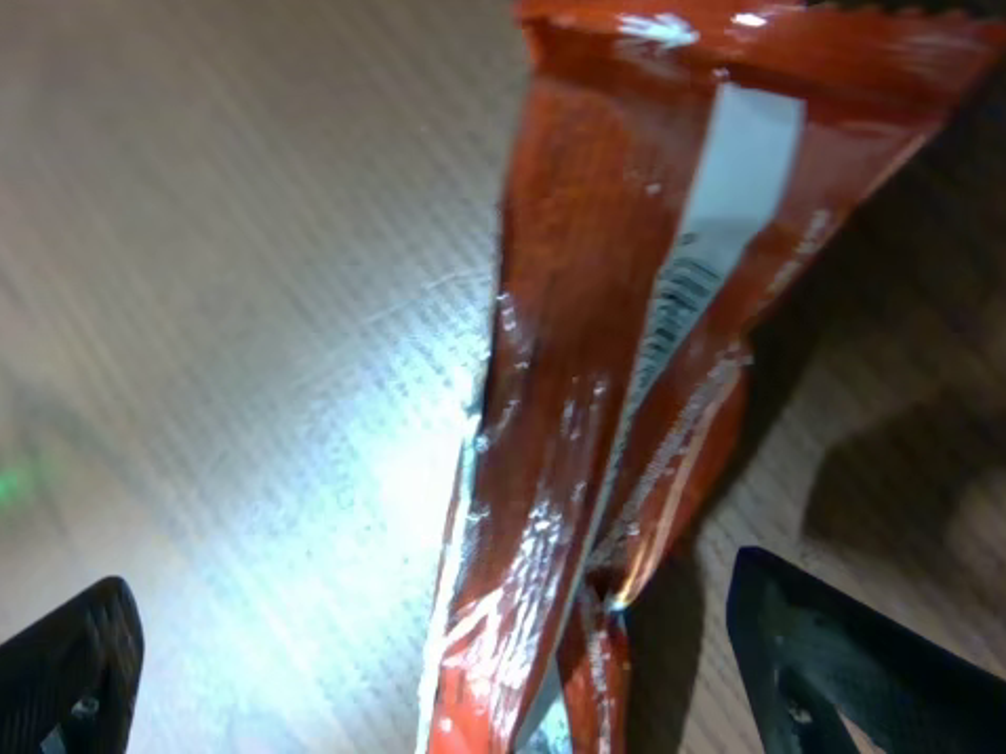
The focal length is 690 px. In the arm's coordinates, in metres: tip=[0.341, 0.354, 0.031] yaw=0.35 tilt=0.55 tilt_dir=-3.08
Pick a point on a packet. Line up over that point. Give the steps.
Packet: pixel (731, 110)
Spot straight below the gripper: (445, 589)
Error right in the picture ≈ 0.031 m
Error up in the picture ≈ 0.067 m
Picture right, in the arm's axes = (cos(yaw), sin(yaw)) = (cos(0.35), sin(0.35)) = (0.939, 0.343)
Picture up, in the arm's axes = (-sin(yaw), cos(yaw)) = (-0.343, 0.939)
Move = error right × picture right + error up × picture up = 0.031 × (0.939, 0.343) + 0.067 × (-0.343, 0.939) = (0.006, 0.074) m
New position = tip + move = (0.341, 0.354) + (0.006, 0.074) = (0.347, 0.428) m
Distance to move = √(0.006² + 0.074²) = 0.074 m
Lined up already (within 0.02 m)? 0.074 ≥ 0.02, so no
